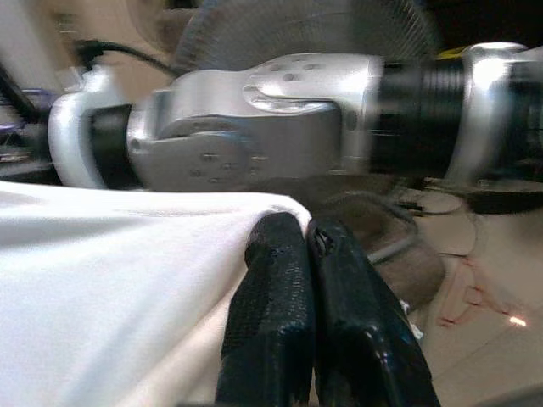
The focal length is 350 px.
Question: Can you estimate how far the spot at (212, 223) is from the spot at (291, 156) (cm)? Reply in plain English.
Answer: They're about 7.7 cm apart.

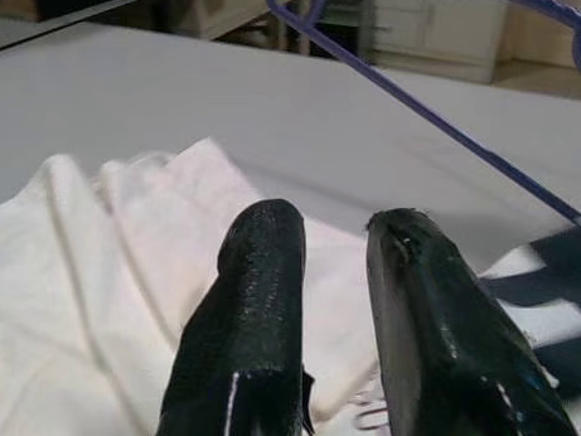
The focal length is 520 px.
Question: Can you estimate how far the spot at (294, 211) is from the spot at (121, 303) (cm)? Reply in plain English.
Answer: They're about 20.2 cm apart.

